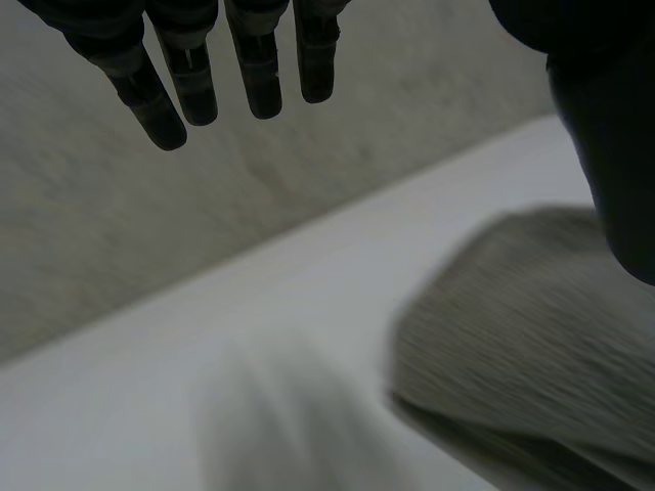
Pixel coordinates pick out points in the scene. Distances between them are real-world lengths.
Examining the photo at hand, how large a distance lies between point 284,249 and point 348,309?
0.22m

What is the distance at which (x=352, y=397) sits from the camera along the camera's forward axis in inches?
11.99

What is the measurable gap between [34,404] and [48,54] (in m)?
0.40

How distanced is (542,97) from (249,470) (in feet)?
2.97

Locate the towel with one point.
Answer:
(532, 338)

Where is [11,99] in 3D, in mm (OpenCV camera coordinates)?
(-378, -178, 475)

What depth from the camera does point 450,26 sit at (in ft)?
2.35

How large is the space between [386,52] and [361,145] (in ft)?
0.53

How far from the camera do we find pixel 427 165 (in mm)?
755

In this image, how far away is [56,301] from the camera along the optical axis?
1.766 feet

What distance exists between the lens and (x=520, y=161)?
2.179 ft

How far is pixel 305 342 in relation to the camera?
1.229 feet

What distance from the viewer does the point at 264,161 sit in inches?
24.45

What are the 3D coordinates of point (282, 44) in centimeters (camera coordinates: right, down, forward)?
(-6.8, -30.6, 59.7)

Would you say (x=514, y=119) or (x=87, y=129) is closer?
(x=87, y=129)

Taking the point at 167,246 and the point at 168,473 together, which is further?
the point at 167,246

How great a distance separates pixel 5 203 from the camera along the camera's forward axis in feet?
1.62

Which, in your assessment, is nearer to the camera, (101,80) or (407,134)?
(101,80)
